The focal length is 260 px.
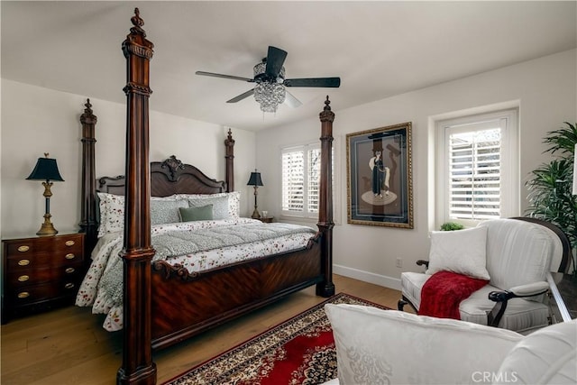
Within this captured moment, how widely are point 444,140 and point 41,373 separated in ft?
14.5

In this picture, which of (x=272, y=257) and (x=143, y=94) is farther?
(x=272, y=257)

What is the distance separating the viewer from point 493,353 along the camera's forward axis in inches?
18.7

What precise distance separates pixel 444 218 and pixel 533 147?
45.7 inches

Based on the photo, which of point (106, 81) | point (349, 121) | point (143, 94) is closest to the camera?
point (143, 94)

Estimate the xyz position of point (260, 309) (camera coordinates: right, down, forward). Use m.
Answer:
(-0.31, 1.28, 2.85)

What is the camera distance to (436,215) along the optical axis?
330 cm

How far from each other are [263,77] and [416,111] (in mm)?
2061

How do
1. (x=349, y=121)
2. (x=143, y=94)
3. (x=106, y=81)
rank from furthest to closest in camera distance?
(x=349, y=121), (x=106, y=81), (x=143, y=94)

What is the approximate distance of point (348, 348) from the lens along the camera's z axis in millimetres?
603

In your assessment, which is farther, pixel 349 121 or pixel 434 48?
pixel 349 121

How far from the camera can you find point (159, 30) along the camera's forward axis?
203cm

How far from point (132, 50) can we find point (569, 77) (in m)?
3.56

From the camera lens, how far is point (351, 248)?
3.90 meters

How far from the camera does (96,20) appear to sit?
1920 millimetres

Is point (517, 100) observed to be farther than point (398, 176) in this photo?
No

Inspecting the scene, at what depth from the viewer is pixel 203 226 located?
3.26 meters

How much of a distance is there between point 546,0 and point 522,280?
6.29 feet

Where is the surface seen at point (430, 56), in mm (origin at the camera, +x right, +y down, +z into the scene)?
(1323, -1268, 2436)

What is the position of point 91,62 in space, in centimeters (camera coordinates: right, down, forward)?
(-189, -125, 251)

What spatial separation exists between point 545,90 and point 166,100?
165 inches

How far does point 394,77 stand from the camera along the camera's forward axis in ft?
9.45

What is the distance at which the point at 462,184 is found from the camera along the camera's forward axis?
10.3ft
